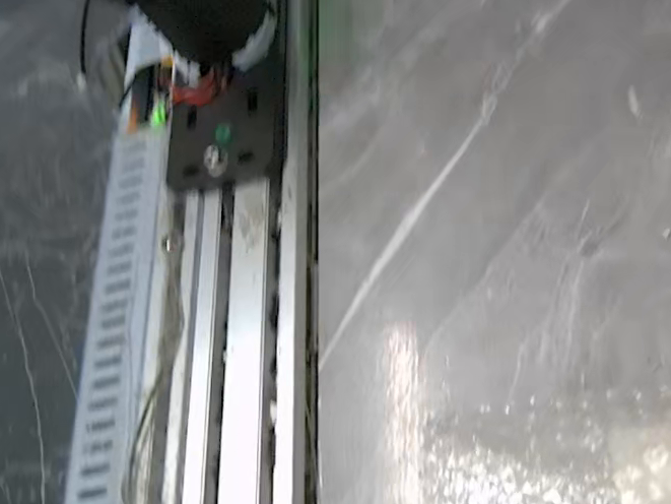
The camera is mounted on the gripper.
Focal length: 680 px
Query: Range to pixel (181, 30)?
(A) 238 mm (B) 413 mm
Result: (B)
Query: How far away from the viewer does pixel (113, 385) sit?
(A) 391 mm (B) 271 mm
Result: (A)
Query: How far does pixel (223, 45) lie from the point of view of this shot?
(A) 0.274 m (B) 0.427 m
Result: (B)
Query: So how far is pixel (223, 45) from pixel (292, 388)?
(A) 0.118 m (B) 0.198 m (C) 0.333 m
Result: (B)
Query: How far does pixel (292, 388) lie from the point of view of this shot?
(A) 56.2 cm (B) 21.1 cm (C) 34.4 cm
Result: (C)
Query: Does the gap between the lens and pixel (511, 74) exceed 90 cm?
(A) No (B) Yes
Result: (A)
